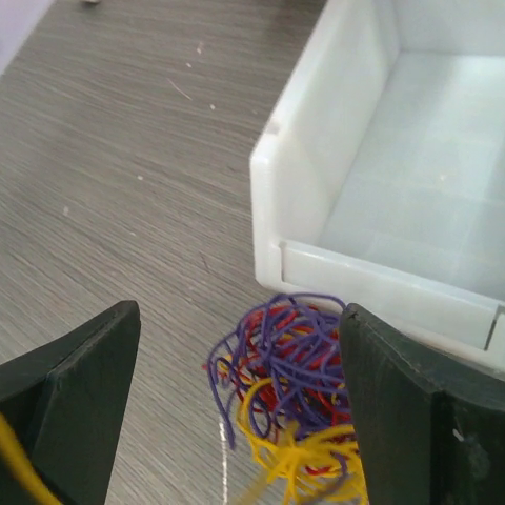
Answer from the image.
Operator: Camera view: the white bin located at 428,160 left or right of the gripper?
Robot: For the white bin located at 428,160, it's right.
